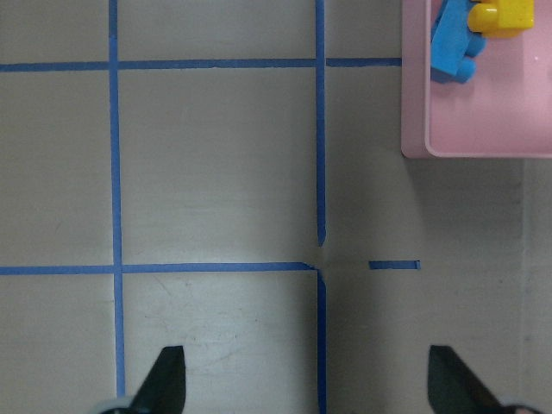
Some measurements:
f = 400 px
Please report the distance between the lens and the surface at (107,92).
466 mm.
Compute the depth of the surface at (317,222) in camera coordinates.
471 mm.
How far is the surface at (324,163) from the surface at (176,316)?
253 mm.
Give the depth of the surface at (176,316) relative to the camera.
475 mm.
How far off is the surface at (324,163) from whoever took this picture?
468 mm.
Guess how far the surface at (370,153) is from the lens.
468 mm.
